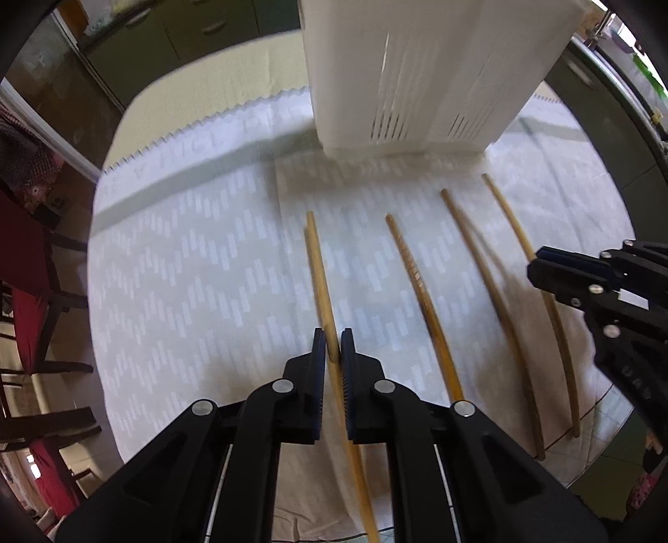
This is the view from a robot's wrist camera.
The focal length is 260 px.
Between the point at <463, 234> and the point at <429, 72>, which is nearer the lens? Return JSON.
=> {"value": "point at <429, 72>"}
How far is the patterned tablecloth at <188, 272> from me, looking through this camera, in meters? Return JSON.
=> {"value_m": 0.148}
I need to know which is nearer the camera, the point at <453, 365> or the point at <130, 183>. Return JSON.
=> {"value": "point at <453, 365>"}
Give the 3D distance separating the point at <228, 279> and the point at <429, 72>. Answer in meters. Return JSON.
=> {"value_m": 0.158}
